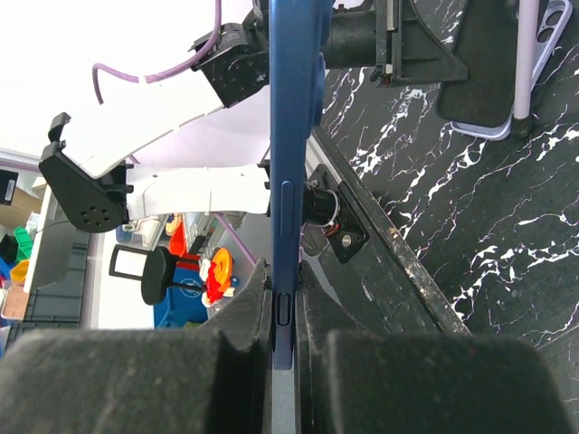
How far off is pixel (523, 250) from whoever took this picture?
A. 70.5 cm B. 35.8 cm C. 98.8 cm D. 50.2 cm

B

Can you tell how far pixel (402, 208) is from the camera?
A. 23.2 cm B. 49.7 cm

B

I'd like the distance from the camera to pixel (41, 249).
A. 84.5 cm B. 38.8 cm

A

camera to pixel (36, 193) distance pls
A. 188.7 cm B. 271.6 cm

B

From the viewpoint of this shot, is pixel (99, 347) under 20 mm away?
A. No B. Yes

A

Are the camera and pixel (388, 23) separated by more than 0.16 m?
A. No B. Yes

B

